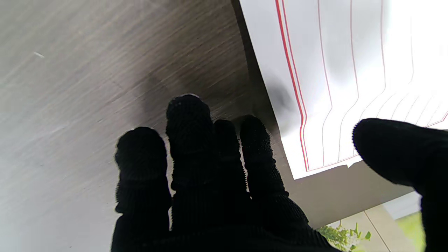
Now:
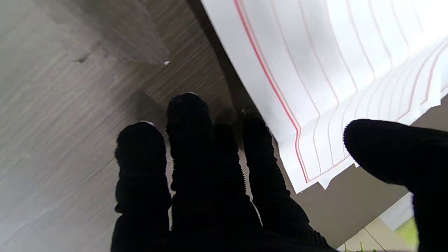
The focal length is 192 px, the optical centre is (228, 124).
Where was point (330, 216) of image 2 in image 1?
[340, 194]
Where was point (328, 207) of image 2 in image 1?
[342, 185]
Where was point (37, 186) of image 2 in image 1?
[49, 98]
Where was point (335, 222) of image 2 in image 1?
[341, 200]
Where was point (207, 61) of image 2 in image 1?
moved
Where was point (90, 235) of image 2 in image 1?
[104, 163]
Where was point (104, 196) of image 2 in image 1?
[123, 126]
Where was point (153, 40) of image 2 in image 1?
out of view
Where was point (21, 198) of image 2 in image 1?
[32, 108]
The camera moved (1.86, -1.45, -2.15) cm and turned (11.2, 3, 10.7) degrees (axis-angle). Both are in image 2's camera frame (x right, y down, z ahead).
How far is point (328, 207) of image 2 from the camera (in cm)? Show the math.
Same point in image 1: (342, 185)
Lens distortion: small
Without the rotation = (342, 185) rotated by (-11.2, -3, -10.7) degrees = (350, 203)
Shift in x = 350 - 328 = 22 px
Pixels from centre = 350 - 228 = 122 px
Depth = (focal length * move right - pixels from centre * move ahead) / shift = (192 * 1.86 - 122 * (-2.15)) / 22 = (357.12 - (-262.3)) / 22 = 619.42 / 22 = 28.2 cm
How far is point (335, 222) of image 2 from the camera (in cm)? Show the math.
Same point in image 1: (341, 200)
Lens distortion: small
Without the rotation = (341, 200) rotated by (-11.2, -3, -10.7) degrees = (354, 220)
Shift in x = 354 - 335 = 19 px
Pixels from centre = 354 - 228 = 126 px
Depth = (focal length * move right - pixels from centre * move ahead) / shift = (192 * 1.86 - 126 * (-2.15)) / 19 = (357.12 - (-270.9)) / 19 = 628.02 / 19 = 33.1 cm
